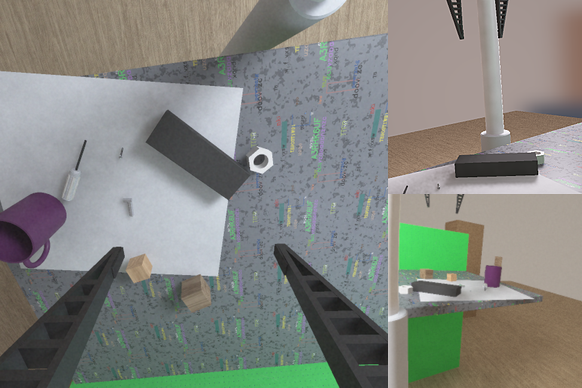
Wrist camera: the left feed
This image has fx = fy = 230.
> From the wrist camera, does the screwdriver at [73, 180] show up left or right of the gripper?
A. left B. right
A. left
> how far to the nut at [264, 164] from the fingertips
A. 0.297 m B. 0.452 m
A. 0.297 m
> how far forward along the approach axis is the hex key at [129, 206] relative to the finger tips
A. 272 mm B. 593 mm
A. 272 mm
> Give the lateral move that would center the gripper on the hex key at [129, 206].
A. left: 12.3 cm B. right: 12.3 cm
A. left: 12.3 cm
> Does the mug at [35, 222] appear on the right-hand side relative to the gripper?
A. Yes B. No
B. No
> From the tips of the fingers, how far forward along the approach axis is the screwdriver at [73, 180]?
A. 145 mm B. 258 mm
B. 258 mm
